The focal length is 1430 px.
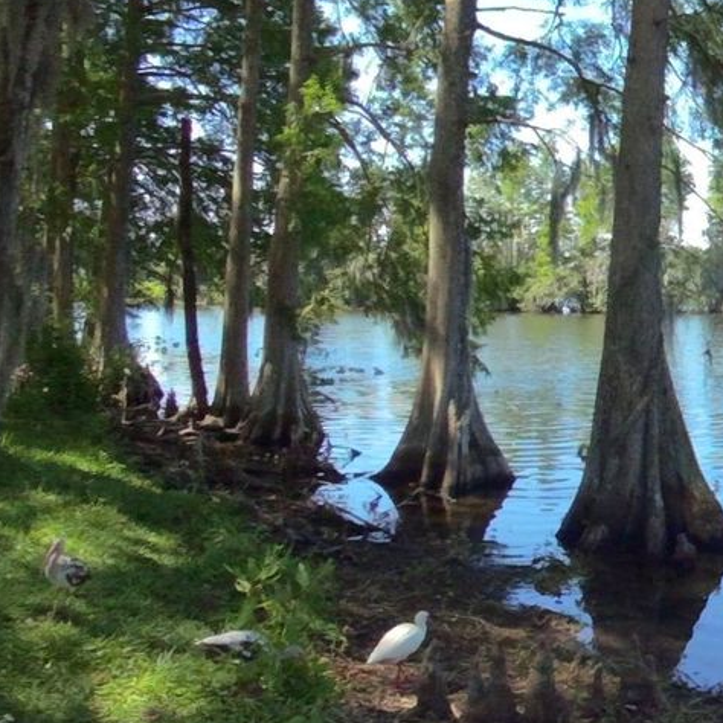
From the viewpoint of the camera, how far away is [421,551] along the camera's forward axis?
41.8 feet

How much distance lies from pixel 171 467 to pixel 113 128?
662 centimetres

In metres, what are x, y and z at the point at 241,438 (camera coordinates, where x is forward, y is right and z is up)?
(19.21, -1.57, -1.00)

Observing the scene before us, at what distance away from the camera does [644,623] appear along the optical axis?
34.3ft

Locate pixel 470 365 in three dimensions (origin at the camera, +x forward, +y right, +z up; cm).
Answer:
(1733, 133, -4)

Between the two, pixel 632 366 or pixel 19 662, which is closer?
pixel 19 662

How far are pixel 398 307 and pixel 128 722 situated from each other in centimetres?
1360

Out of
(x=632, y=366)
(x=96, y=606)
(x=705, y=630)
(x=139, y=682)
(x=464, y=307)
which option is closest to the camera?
(x=139, y=682)

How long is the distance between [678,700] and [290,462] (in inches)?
373

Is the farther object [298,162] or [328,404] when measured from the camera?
[328,404]

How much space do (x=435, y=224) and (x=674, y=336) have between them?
3475mm

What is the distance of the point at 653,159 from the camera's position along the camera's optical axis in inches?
534

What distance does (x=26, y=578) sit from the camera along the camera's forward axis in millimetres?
7976

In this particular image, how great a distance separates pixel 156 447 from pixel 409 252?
15.1 feet

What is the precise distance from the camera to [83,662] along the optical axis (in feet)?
22.1

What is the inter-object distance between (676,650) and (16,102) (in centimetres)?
607

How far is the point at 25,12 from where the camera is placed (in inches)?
417

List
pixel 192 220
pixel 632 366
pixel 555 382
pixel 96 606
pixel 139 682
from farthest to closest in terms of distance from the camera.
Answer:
pixel 555 382, pixel 192 220, pixel 632 366, pixel 96 606, pixel 139 682

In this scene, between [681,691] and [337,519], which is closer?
[681,691]

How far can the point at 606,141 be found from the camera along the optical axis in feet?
57.1

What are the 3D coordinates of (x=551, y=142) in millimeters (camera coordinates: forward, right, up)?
(17935, 2413, 2781)

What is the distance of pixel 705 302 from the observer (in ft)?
50.1

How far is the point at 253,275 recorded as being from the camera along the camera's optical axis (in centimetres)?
2278
